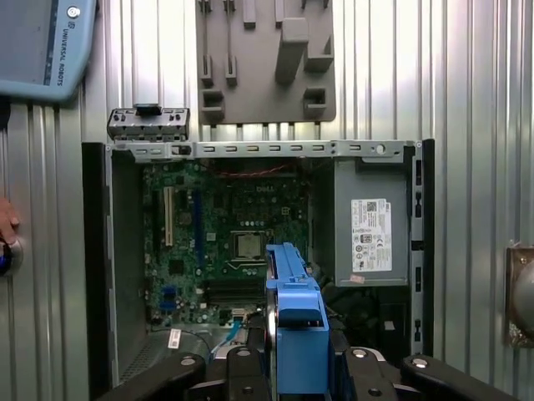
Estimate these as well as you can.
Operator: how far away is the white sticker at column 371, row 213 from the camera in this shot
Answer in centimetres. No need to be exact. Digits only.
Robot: 35
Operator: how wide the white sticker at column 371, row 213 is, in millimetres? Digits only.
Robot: 41
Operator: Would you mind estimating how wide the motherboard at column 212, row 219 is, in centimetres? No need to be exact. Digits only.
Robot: 24
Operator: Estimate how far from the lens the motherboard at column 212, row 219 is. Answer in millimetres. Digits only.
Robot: 494
